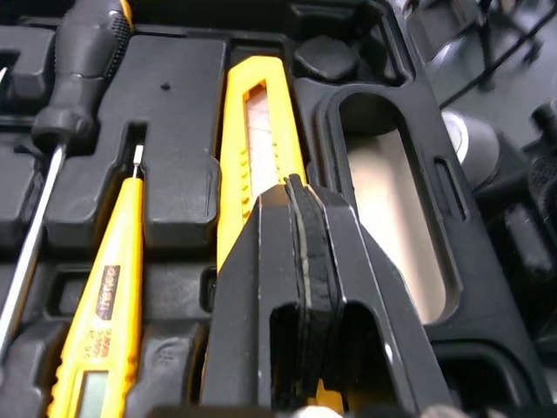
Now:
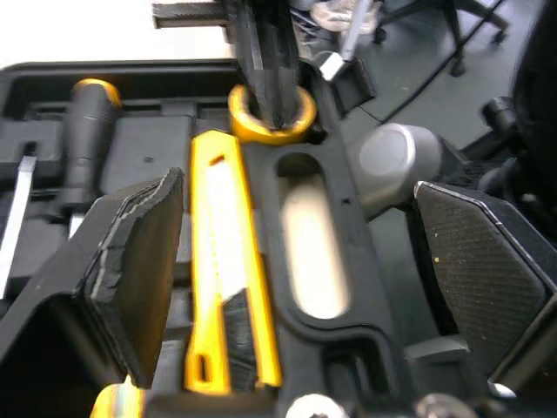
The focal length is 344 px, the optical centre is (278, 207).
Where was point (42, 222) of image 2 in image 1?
[8, 150]
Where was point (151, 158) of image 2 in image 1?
[171, 85]
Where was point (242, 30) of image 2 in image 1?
out of view
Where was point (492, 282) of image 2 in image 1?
on the gripper
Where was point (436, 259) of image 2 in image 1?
on the gripper
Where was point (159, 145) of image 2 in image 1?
[183, 70]
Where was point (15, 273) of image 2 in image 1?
out of view
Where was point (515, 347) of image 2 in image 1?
on the gripper
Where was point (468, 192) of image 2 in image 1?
on the gripper
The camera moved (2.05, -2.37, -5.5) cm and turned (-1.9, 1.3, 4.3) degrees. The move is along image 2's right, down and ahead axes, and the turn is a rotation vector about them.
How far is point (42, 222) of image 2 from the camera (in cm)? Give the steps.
Match in image 1: (8, 150)
Lens distortion: small
Without the rotation = (8, 150) rotated by (1.9, -1.3, -4.3) degrees = (-10, 158)
Shift in y = 158 - 222 = -64 px
Pixels from centre = 158 - 207 = -49 px
Depth = (focal length * move down - pixels from centre * move ahead) / shift = (344 * (-2.37) - (-49) * (-5.5)) / (-64) = (-815.28 - 269.5) / (-64) = -1084.78 / (-64) = 16.9 cm
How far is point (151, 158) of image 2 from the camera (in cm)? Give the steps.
Match in image 1: (171, 85)
Lens distortion: small
Without the rotation = (171, 85) rotated by (1.9, -1.3, -4.3) degrees = (152, 80)
Shift in y = 80 - 158 = -78 px
Pixels from centre = 80 - 207 = -127 px
Depth = (focal length * move down - pixels from centre * move ahead) / shift = (344 * (-2.37) - (-127) * (-5.5)) / (-78) = (-815.28 - 698.5) / (-78) = -1513.78 / (-78) = 19.4 cm
